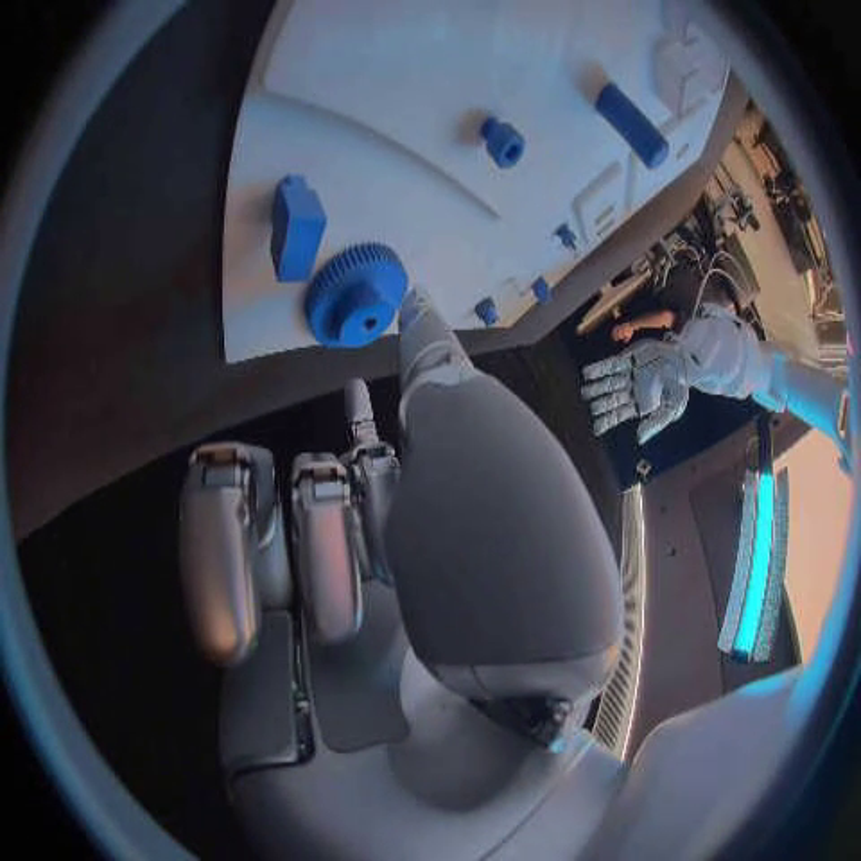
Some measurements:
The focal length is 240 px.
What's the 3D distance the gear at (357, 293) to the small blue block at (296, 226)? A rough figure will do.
About 6 centimetres
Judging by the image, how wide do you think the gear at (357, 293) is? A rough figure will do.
About 6 centimetres
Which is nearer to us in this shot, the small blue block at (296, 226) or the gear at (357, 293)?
The small blue block
